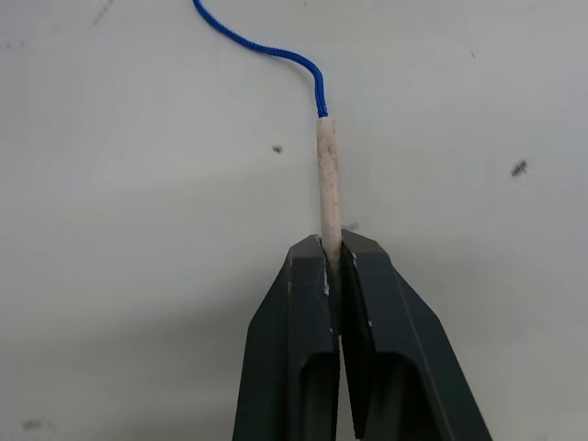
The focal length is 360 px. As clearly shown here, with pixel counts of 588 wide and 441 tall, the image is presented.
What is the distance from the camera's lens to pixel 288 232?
0.334 feet

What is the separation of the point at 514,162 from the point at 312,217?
0.07 m

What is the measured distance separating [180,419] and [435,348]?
5.6 centimetres

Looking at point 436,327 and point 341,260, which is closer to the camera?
point 436,327

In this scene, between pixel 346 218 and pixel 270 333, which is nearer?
pixel 270 333

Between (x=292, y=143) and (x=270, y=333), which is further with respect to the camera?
(x=292, y=143)

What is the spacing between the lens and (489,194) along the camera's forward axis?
11.2cm

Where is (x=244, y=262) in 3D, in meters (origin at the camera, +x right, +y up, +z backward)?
(-0.014, -0.012, -0.099)

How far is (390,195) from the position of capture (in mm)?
107

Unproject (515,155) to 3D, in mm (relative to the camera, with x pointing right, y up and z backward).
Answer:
(73, 20, -117)

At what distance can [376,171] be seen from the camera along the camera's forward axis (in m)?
0.11

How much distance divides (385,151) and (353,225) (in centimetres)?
2.7

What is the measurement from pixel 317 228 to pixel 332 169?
1.7cm

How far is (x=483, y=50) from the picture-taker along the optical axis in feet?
0.43

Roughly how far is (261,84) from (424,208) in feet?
0.21

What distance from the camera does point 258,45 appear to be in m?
0.12

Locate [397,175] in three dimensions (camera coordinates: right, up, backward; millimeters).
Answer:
(31, 13, -109)

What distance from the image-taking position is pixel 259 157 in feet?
0.36

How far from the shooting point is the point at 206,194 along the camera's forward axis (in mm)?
107

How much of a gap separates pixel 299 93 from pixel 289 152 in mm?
22

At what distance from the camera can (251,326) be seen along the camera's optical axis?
6.8 centimetres
